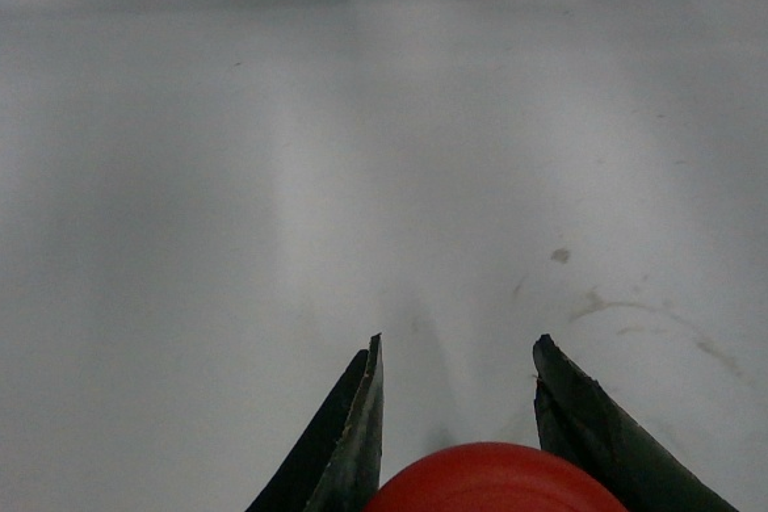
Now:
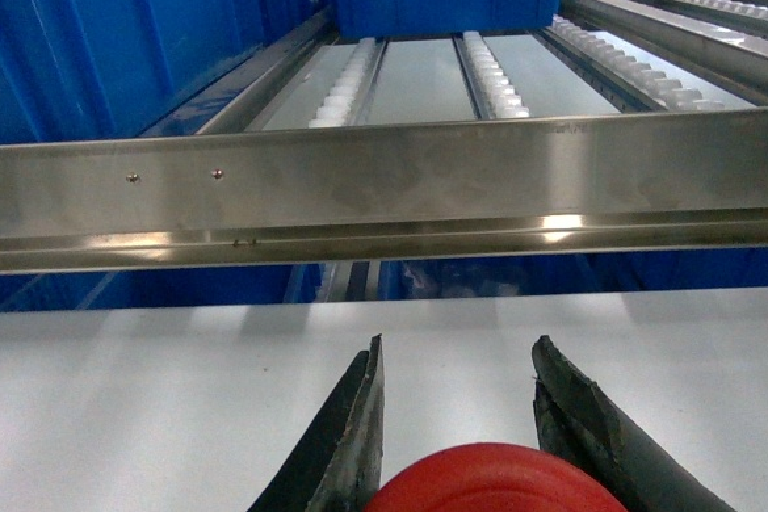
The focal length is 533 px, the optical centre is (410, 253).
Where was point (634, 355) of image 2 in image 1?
[585, 39]
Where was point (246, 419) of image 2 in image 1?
out of view
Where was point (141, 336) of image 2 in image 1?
out of view
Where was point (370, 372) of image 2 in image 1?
on the gripper
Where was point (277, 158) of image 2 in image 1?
out of view
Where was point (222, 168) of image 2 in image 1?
out of view
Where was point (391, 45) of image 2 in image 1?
out of view
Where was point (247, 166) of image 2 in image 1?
out of view
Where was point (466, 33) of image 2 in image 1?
out of view
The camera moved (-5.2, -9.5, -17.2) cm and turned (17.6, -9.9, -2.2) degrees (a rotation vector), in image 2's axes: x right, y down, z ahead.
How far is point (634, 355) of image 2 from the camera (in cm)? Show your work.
Match in image 1: (585, 39)
Lens distortion: small
Without the rotation = (585, 39) rotated by (-17.6, 9.9, 2.2) degrees = (683, 213)
Shift in y = 213 - 355 = -142 px
Pixels from centre = 213 - 253 = -40 px
Depth = (focal length * move down - pixels from centre * move ahead) / shift = (533 * (-9.5) - (-40) * (-17.2)) / (-142) = (-5063.5 - 688) / (-142) = -5751.5 / (-142) = 40.5 cm
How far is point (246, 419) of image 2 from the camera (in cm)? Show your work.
Match in image 1: out of view, so can't triangulate
Depth ≈ 37.5 cm
